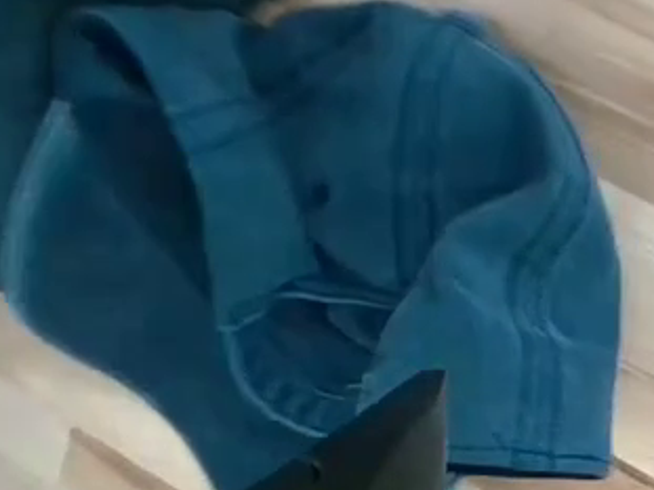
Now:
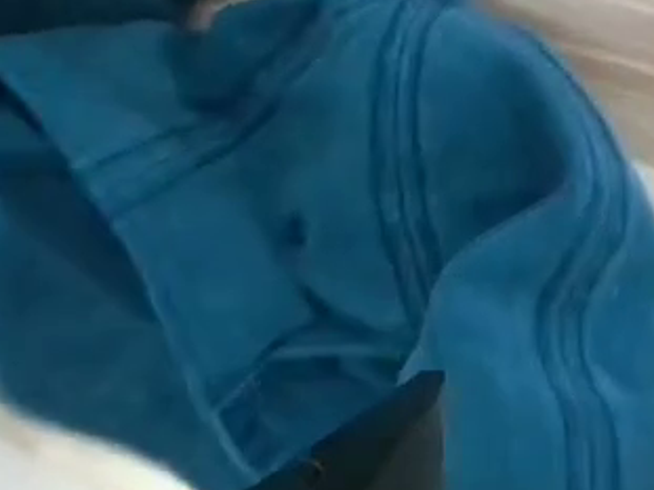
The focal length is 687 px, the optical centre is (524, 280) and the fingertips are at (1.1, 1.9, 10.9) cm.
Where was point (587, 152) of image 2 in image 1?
[564, 153]
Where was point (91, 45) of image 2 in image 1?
[184, 22]
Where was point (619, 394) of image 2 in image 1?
[564, 340]
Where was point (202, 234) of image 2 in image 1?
[249, 182]
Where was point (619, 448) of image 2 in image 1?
[561, 377]
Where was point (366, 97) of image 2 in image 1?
[399, 94]
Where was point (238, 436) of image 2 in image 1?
[244, 355]
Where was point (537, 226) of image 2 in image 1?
[519, 204]
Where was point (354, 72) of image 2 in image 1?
[391, 74]
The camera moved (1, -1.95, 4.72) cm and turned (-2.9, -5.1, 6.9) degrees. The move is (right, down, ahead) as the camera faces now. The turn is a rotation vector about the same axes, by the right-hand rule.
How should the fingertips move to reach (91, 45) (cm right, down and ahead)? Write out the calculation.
In image 1: (184, 22)
Lens distortion: small
Corrected for the turn = (184, 22) rotated by (2.9, 5.1, -6.9) degrees = (222, 32)
Disparity in x = 222 - 91 = 131 px
Pixels from centre = 222 - 524 = -302 px
Depth = (focal length * move right - pixels from centre * move ahead) / disparity = (687 * 1 - (-302) * 4.72) / 131 = (687 - (-1425.44)) / 131 = 2112.44 / 131 = 16.1 cm
Right of the camera: about -10.3 cm
Down from the camera: about -5.6 cm
From the fingertips = (right, down, depth) - fingertips = (-10.3, -5.6, 16.1) - (1.1, 1.9, 10.9) = (-11.4, -7.5, 5.2) cm
Between the fingers? no
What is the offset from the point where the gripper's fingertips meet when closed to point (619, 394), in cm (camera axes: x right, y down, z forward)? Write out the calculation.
In image 1: (564, 340)
Lens distortion: small
Corrected for the turn = (564, 340) rotated by (2.9, 5.1, -6.9) degrees = (630, 297)
Disparity in y = 297 - 394 = -97 px
Pixels from centre = 297 - 280 = 17 px
Depth = (focal length * move down - pixels from centre * move ahead) / disparity = (687 * (-1.95) - 17 * 4.72) / (-97) = (-1339.65 - 80.24) / (-97) = -1419.89 / (-97) = 14.6 cm
Right of the camera = (x - centre x) * depth / focal length = (619 - 524) * 14.6 / 687 = 2.0 cm
Down from the camera = (y - centre y) * depth / focal length = (394 - 280) * 14.6 / 687 = 2.4 cm
From the fingertips = (right, down, depth) - fingertips = (2.0, 2.4, 14.6) - (1.1, 1.9, 10.9) = (0.9, 0.5, 3.7) cm
Between the fingers? no
